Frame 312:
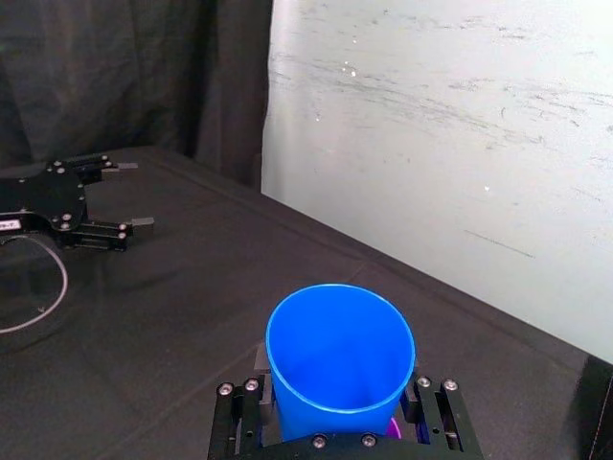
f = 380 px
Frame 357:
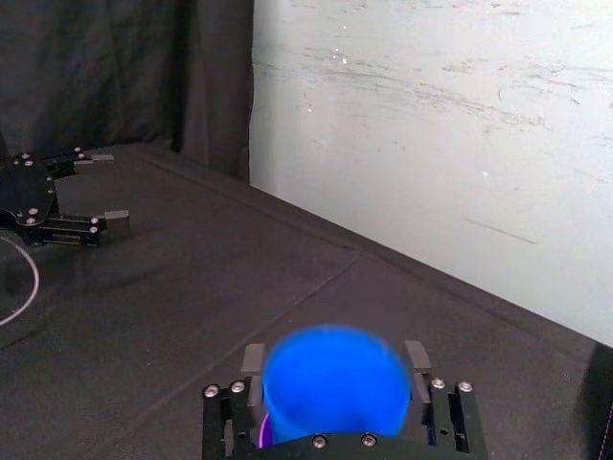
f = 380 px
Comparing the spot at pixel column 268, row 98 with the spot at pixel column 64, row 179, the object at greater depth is the spot at pixel column 268, row 98.
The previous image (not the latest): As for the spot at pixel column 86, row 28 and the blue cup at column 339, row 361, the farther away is the spot at pixel column 86, row 28.
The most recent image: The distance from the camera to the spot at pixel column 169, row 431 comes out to 26.3 cm.
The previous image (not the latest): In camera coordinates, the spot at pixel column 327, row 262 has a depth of 48.4 cm.
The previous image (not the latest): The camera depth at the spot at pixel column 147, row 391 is 30.4 cm.
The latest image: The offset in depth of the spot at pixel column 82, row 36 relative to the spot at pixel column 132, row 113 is -10.9 cm.
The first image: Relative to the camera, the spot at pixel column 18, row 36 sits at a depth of 60.5 cm.
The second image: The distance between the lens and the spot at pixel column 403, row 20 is 63.3 cm.
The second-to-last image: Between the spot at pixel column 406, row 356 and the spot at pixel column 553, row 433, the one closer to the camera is the spot at pixel column 406, row 356.
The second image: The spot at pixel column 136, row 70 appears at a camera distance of 71.3 cm.
